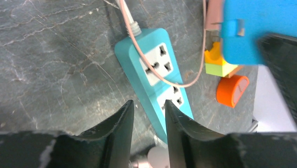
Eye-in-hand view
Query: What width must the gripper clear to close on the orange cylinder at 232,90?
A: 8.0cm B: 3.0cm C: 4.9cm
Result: C
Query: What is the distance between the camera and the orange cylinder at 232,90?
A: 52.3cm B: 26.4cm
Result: B
